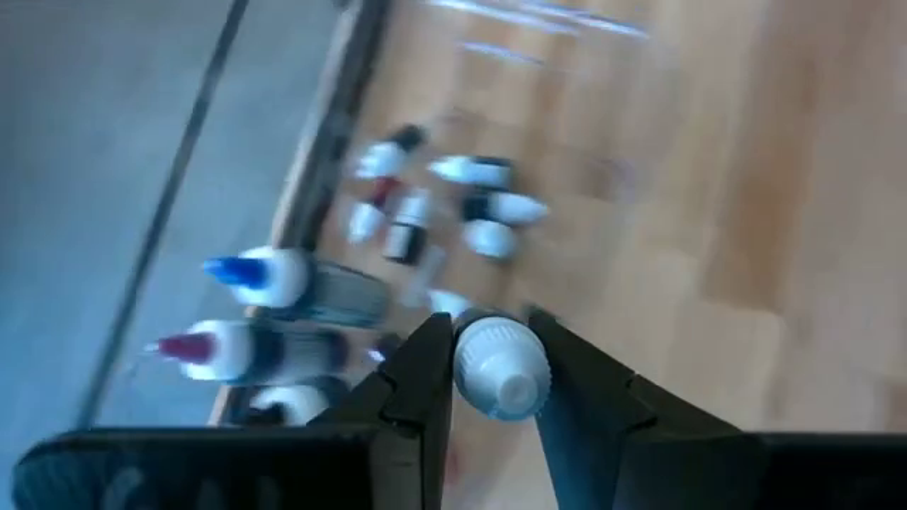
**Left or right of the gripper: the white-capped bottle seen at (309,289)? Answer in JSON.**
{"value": "left"}

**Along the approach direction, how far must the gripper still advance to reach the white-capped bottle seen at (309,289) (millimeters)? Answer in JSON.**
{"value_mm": 102}

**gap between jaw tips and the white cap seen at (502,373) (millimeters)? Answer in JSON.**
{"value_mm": 33}

